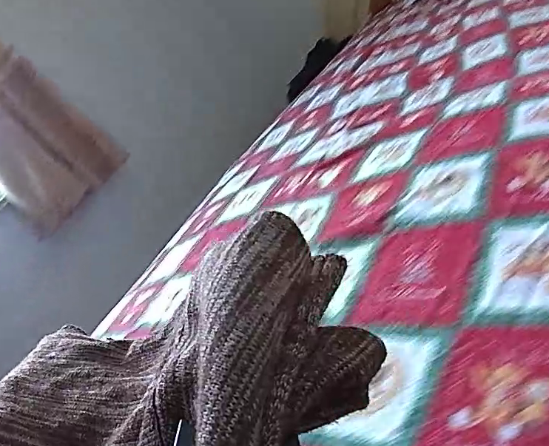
The distance from the camera to the surface at (377, 30) comes out to 1.202 m.
The image puts the surface at (383, 173) at a depth of 0.478 m.
Comparing the surface at (271, 106) with the surface at (402, 87), the object at greater depth is the surface at (271, 106).
Looking through the camera, the surface at (476, 410) is about 0.201 m away.
In this image, the depth of the surface at (270, 385) is roughly 0.097 m.
The camera sees the surface at (365, 182) at a depth of 0.489 m.
